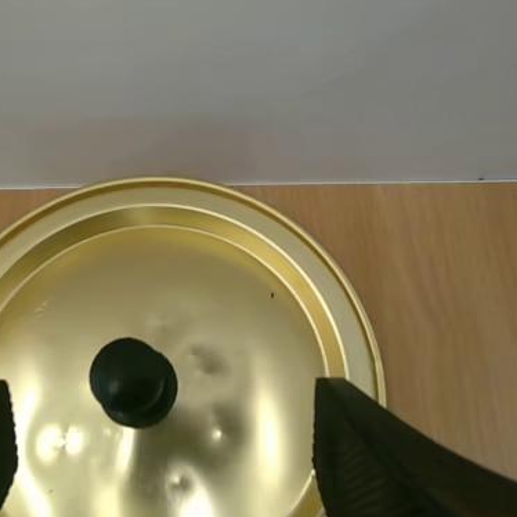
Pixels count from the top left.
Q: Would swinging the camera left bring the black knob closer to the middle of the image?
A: Yes
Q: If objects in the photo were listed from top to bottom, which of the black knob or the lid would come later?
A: The lid
